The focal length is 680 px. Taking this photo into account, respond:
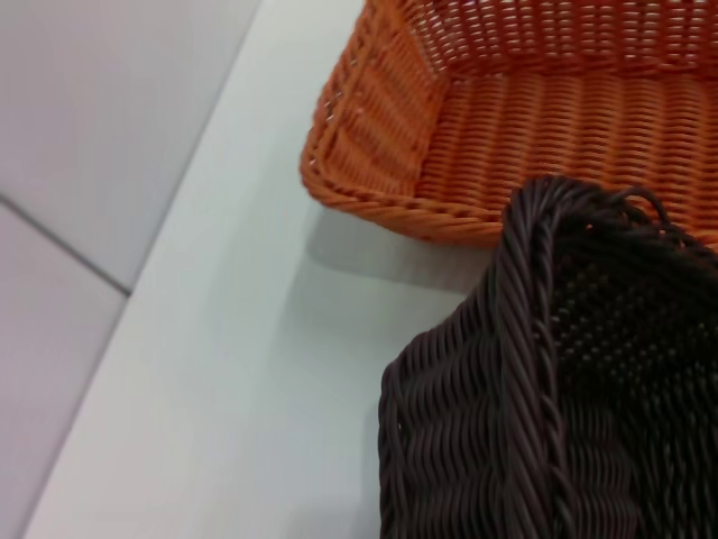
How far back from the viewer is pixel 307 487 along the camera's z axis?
1.367 ft

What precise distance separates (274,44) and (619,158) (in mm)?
334

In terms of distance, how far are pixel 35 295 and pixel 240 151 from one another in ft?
0.646

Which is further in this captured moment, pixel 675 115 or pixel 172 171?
pixel 172 171

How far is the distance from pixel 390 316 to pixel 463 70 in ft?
0.625

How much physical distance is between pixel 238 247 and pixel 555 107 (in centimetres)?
25.4

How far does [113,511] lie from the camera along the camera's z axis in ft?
1.543

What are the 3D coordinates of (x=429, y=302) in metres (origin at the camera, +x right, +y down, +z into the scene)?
(0.051, 0.020, 0.444)

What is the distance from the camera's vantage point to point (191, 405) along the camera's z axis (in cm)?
48.3

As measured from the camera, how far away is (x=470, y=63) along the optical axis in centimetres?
49.4

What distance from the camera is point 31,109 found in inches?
18.02

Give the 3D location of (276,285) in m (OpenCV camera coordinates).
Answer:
(-0.055, 0.010, 0.498)

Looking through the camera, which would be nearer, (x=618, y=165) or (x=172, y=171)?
(x=618, y=165)

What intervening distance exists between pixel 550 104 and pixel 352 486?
279 mm

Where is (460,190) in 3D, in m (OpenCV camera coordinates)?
(0.073, -0.055, 0.457)

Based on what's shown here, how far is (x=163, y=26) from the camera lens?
1.795 ft

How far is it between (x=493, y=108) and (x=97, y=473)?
1.252 ft

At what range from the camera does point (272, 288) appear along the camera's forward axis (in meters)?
0.498

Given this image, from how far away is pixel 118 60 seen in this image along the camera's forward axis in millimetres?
514

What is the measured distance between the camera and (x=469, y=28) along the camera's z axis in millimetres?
476
